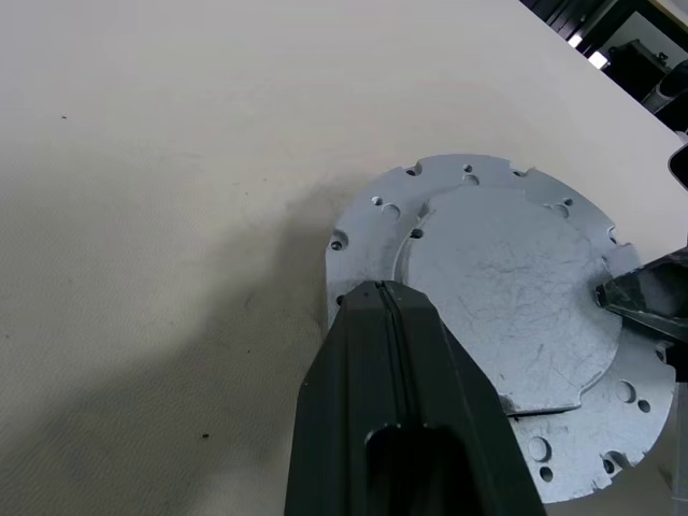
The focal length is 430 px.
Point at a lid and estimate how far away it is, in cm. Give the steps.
Position in the image: (504, 291)
Edges: (367, 188), (662, 428)
Size in the image = √((662 - 367)² + (428 - 188)²) = 380 px
Real size ≈ 9.8 cm
Depth = focal length × real size / size in the image = 430 × 9.8 / 380 = 11.1 cm
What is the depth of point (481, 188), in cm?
12.8
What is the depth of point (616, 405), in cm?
10.2
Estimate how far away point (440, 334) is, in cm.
7.0
